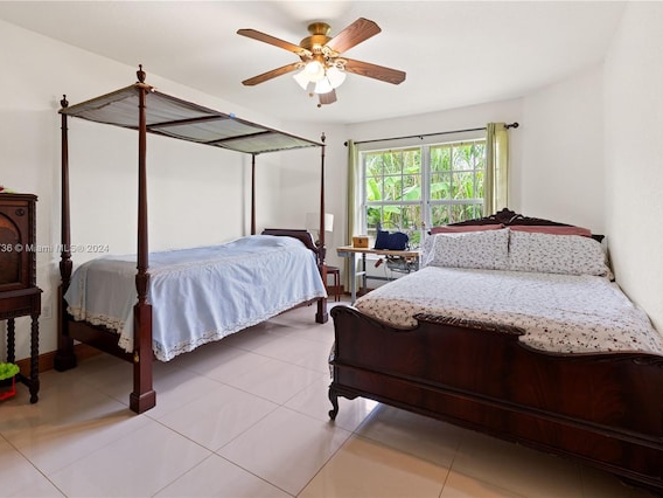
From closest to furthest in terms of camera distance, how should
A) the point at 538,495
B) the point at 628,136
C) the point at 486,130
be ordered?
the point at 538,495 → the point at 628,136 → the point at 486,130

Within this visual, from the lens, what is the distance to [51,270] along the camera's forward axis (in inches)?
105

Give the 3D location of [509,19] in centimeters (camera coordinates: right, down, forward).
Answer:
(119, -153, 233)

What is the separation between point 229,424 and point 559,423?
162 cm

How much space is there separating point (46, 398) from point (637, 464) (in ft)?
10.2

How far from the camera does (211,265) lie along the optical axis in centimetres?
265

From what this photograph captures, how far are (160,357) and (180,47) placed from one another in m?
2.31

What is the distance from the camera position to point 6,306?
206 cm

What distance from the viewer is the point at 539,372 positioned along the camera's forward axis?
148cm

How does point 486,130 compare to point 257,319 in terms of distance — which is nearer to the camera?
point 257,319

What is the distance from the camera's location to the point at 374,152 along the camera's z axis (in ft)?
16.4

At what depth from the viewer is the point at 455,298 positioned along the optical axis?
6.21 feet

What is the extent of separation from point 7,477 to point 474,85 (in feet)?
14.4

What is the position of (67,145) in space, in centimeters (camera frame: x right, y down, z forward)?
(-199, -78, 264)

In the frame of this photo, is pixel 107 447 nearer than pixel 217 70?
Yes

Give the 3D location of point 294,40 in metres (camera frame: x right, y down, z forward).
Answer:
(-0.28, -1.57, 2.64)

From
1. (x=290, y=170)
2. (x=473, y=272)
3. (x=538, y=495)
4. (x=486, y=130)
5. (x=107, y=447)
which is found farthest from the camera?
(x=290, y=170)

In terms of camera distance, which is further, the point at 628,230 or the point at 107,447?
the point at 628,230

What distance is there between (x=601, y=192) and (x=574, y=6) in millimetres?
1713

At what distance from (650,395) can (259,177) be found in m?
4.29

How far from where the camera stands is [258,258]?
122 inches

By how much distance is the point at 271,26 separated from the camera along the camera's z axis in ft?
7.94

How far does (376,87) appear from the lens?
3531mm
